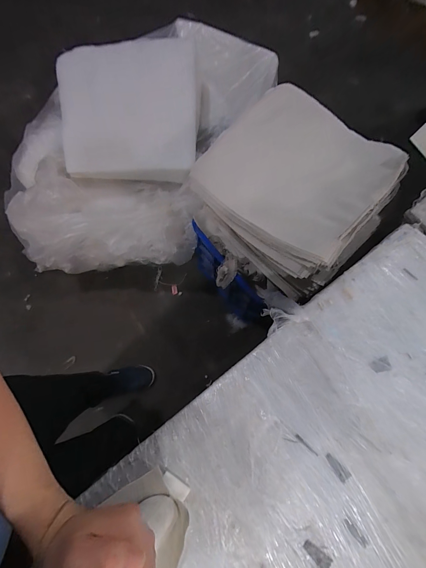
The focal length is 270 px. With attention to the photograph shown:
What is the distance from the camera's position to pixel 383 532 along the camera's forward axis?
1.567 ft

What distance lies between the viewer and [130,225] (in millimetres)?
1015

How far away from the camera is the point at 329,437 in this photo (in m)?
0.533

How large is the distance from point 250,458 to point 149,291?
90.2 centimetres

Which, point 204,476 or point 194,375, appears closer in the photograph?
point 204,476

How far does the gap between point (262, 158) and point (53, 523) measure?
0.913 meters

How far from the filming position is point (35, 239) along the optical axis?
1.001 metres

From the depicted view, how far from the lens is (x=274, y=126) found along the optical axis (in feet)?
2.697

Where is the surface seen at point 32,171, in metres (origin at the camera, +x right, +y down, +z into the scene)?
(-0.718, -0.450, 1.084)

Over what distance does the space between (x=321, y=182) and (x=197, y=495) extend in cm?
86.2

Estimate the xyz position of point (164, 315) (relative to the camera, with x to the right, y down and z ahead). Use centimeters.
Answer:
(-23.0, 14.9, 128.0)

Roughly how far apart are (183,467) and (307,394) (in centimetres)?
28.2

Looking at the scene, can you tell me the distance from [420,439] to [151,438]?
51.7 centimetres

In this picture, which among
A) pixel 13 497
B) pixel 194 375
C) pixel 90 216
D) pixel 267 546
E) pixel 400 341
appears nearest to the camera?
pixel 13 497

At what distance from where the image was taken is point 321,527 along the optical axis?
48.4cm

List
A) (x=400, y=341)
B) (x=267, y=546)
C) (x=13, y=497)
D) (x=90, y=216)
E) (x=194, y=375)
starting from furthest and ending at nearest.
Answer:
(x=194, y=375) → (x=90, y=216) → (x=400, y=341) → (x=267, y=546) → (x=13, y=497)

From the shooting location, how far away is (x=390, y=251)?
0.652m

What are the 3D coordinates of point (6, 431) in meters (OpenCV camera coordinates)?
(-0.227, 0.162, 0.299)

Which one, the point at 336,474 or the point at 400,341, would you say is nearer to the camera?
the point at 336,474

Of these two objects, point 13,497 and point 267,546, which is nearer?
point 13,497

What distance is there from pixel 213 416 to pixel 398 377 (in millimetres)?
387

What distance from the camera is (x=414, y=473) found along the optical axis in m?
0.489

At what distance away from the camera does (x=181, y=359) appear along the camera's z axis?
4.057 ft
